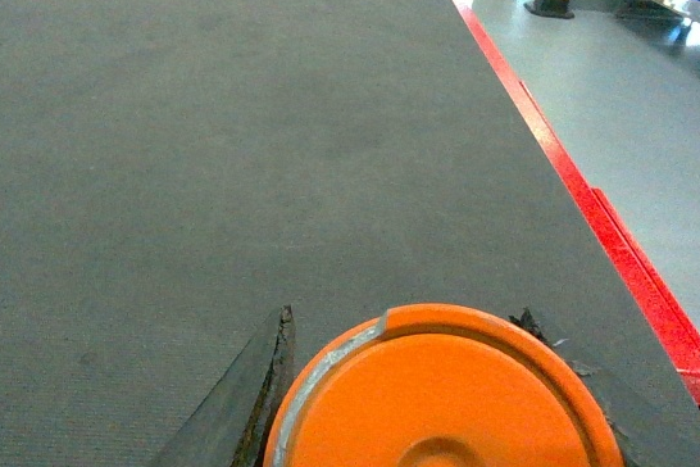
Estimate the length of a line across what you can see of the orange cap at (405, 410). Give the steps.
Real span: about 4.2 cm
Edges: (278, 410), (601, 410)
Apparent span = 601 - 278 = 323 px
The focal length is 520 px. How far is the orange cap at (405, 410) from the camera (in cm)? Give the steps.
Depth = focal length * real span / apparent span = 520 * 4.2 / 323 = 6.8 cm
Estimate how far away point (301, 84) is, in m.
0.67
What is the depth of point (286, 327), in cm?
10.6
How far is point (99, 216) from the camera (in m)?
0.43
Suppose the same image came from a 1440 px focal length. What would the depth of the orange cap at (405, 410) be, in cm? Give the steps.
Depth = focal length * real span / apparent span = 1440 * 4.2 / 323 = 18.7 cm
